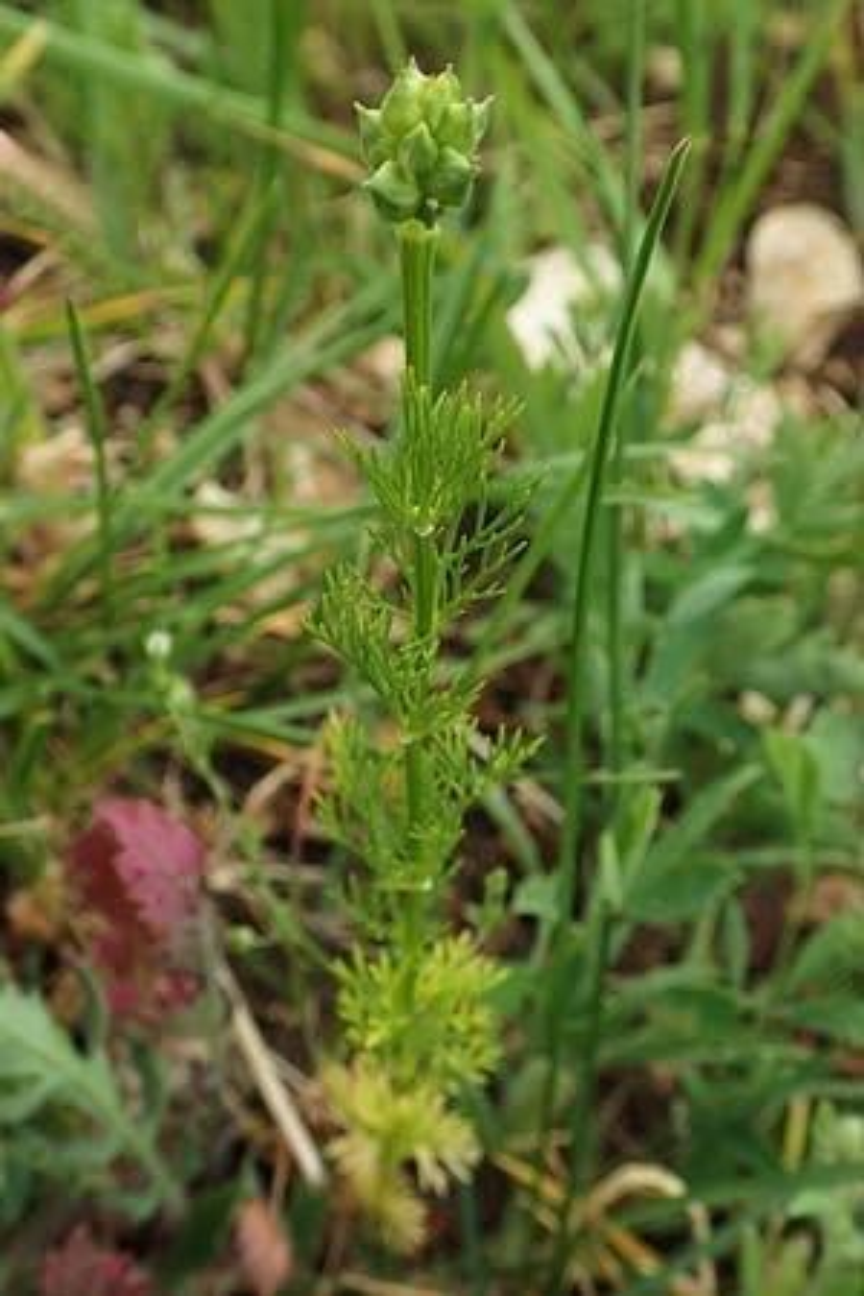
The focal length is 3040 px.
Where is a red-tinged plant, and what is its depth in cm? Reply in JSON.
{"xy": [139, 905], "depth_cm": 57.4}
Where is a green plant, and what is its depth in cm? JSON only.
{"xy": [421, 704], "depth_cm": 46.9}
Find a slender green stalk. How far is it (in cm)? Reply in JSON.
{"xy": [574, 712], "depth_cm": 50.7}
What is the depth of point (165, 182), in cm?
76.4
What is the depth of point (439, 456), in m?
0.444
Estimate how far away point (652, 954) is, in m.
0.650
